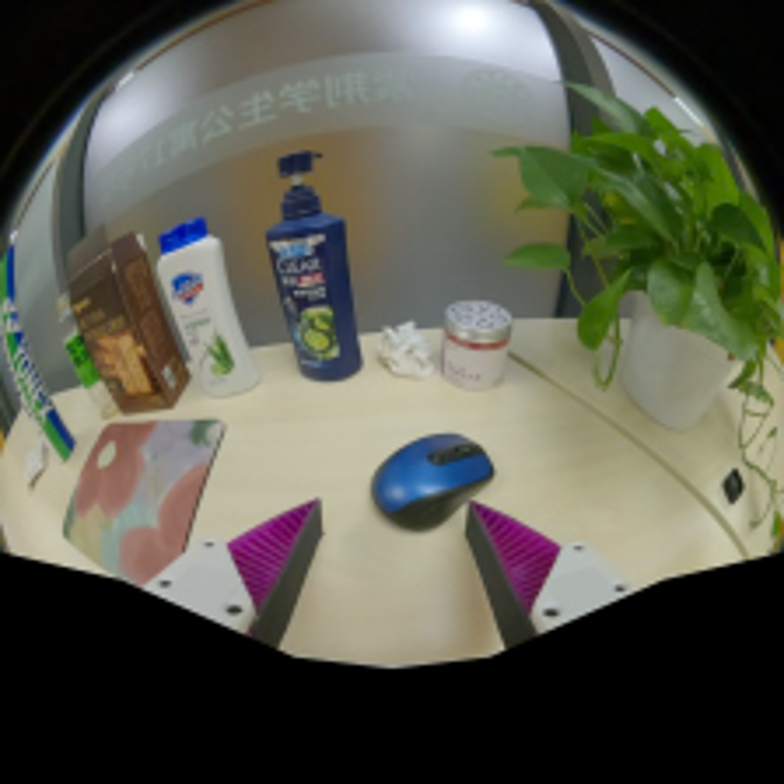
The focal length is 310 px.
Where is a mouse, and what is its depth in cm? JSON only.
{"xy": [425, 481], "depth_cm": 19.1}
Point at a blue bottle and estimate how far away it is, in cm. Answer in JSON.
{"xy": [309, 253], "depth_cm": 23.7}
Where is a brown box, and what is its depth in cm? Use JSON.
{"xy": [141, 362], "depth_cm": 26.3}
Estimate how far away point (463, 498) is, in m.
0.200
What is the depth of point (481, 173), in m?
0.349
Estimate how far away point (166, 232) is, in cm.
20.3
